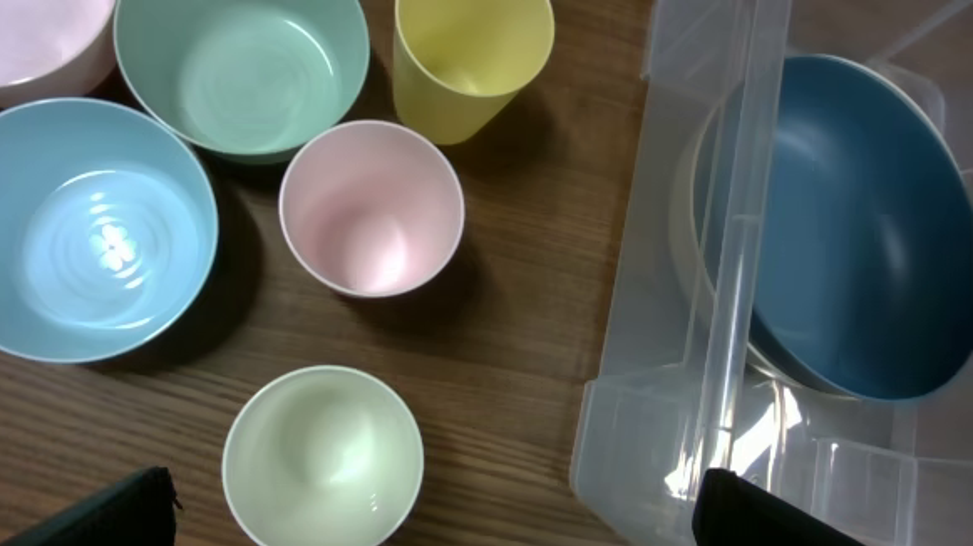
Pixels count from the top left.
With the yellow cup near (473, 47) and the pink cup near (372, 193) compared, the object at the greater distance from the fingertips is the yellow cup.
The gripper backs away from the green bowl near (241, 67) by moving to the right.
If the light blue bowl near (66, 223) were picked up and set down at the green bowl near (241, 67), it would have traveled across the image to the right.
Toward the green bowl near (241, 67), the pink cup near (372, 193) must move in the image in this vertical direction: up.
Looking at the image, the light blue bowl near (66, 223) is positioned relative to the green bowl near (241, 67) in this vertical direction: down.
